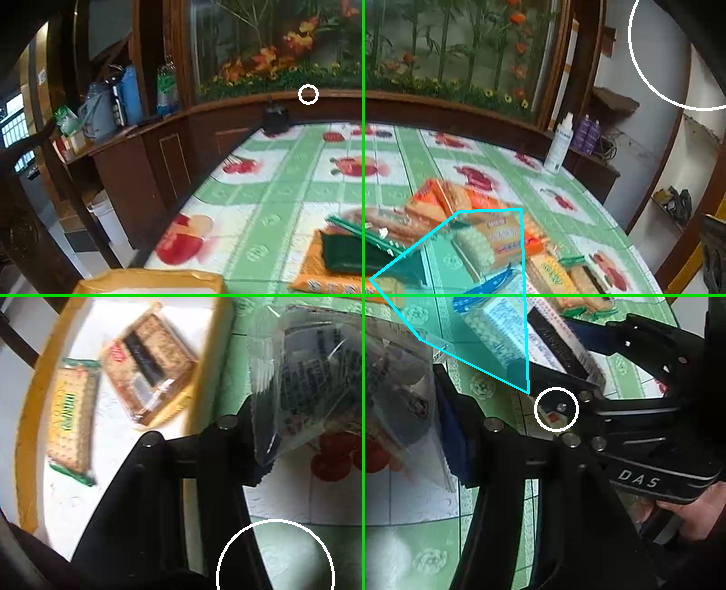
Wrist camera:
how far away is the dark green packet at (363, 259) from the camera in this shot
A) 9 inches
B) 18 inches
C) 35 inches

A) 9 inches

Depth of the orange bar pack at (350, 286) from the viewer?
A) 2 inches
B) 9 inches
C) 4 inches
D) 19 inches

B) 9 inches

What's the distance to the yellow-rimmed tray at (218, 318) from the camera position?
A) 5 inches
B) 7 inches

B) 7 inches

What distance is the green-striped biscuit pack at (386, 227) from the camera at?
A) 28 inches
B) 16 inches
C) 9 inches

C) 9 inches

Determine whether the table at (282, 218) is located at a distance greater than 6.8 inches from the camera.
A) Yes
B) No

A) Yes

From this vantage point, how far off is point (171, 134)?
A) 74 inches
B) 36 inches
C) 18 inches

B) 36 inches

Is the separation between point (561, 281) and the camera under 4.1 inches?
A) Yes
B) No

B) No

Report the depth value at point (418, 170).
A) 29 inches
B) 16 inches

B) 16 inches

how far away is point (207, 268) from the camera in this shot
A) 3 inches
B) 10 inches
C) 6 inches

B) 10 inches

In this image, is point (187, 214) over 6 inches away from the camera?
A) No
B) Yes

B) Yes

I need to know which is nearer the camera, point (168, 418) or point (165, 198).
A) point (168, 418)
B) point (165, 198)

A) point (168, 418)

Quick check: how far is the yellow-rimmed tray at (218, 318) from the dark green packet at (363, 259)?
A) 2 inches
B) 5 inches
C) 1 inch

B) 5 inches

